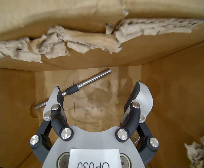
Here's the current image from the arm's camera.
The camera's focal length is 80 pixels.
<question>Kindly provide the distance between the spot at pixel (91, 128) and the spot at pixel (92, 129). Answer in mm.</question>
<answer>15 millimeters</answer>
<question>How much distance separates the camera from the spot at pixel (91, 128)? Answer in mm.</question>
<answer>575 millimeters</answer>
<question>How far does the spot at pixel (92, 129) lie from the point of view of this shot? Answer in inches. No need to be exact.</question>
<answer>23 inches</answer>
